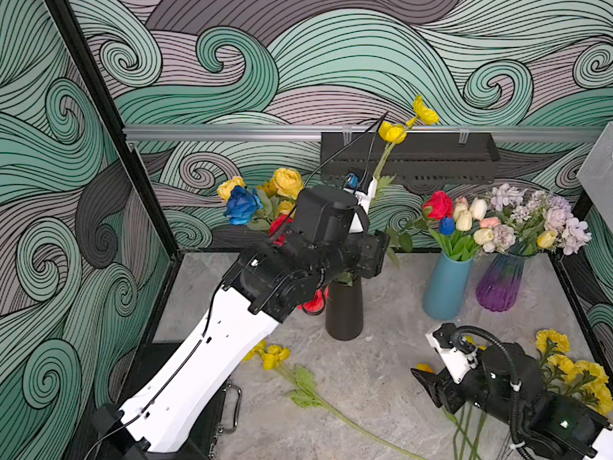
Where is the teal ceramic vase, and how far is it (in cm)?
(447, 282), 96.6 cm
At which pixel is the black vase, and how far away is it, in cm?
(344, 315), 101.2 cm
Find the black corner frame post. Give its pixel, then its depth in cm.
(574, 220), 88.0 cm
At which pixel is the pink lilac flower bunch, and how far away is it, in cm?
(530, 219), 90.6 cm
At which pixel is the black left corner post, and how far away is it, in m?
(145, 193), 1.087 m
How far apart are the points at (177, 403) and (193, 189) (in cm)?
84.2
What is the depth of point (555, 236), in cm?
87.0
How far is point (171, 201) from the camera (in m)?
1.139
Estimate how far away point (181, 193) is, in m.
1.126
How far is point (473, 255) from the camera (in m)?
0.925
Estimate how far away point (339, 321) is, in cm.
103.4
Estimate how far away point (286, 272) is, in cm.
42.9
